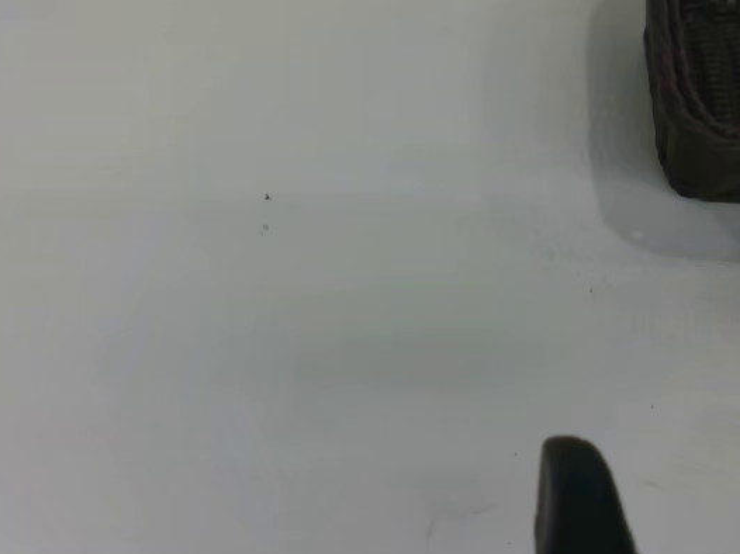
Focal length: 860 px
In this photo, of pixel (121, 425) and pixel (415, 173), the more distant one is pixel (415, 173).
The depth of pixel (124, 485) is 42.8 centimeters.
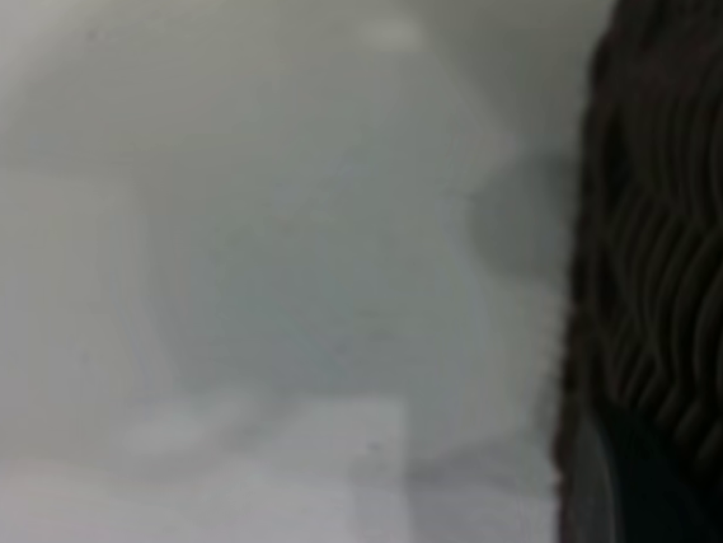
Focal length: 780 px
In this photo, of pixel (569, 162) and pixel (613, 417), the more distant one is pixel (569, 162).
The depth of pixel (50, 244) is 15.7 centimeters.
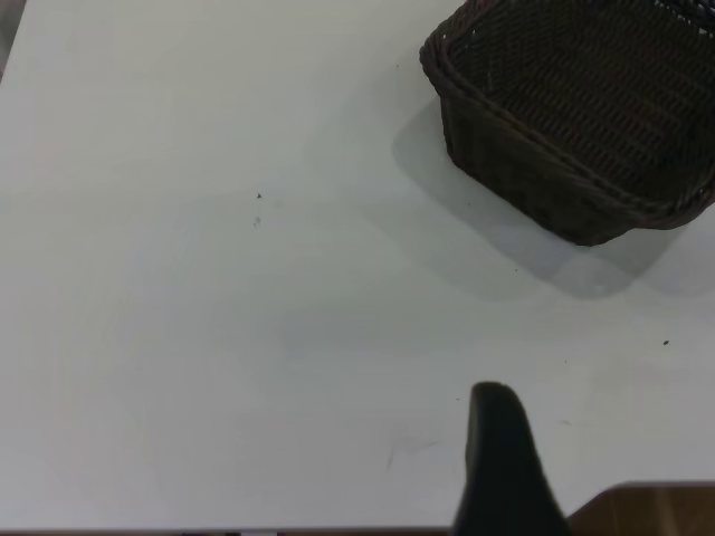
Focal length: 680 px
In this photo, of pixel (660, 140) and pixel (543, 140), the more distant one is pixel (660, 140).
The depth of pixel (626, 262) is 48.6 centimeters.
